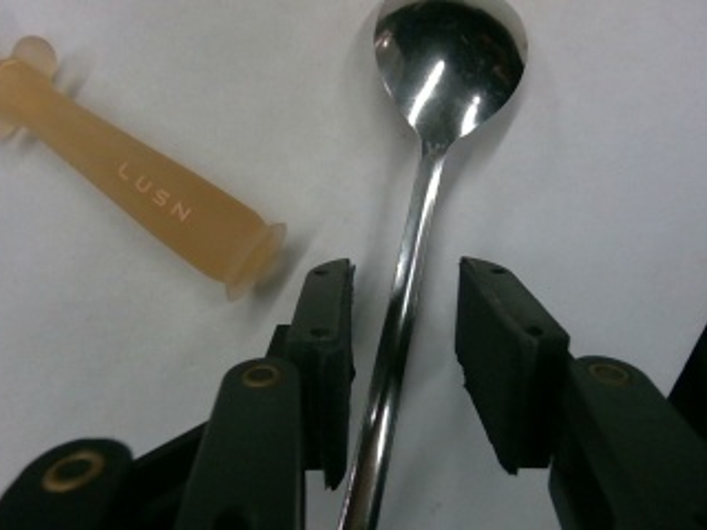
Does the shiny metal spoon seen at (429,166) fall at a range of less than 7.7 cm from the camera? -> no
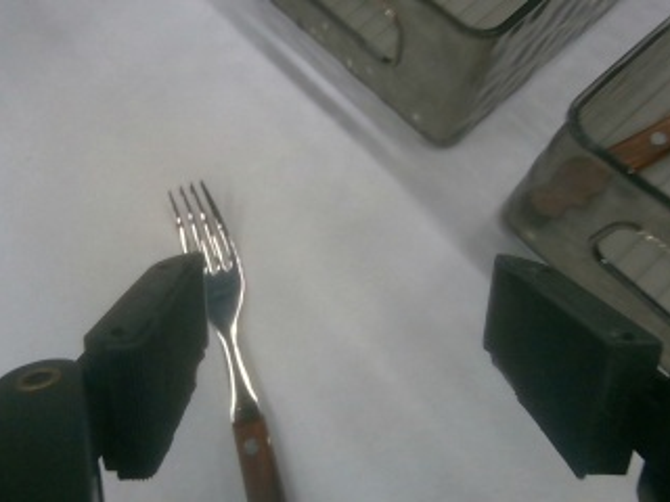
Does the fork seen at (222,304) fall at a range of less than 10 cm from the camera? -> no
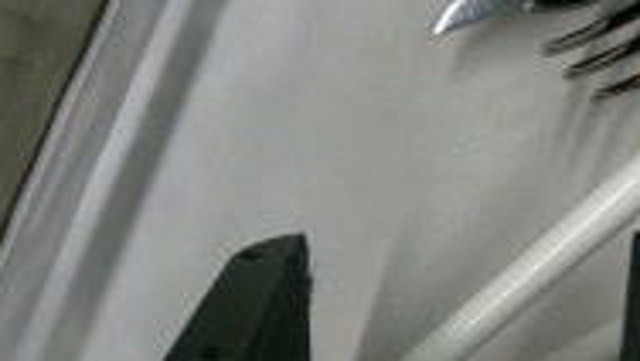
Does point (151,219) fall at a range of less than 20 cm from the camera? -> yes
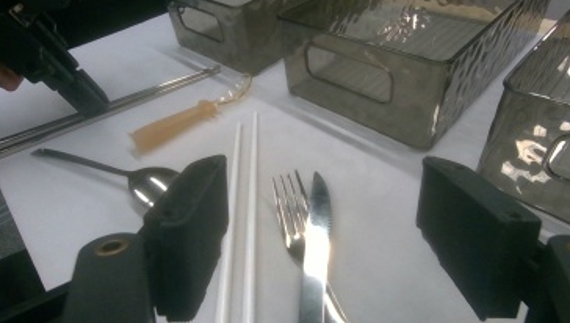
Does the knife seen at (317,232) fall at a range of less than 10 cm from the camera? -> no
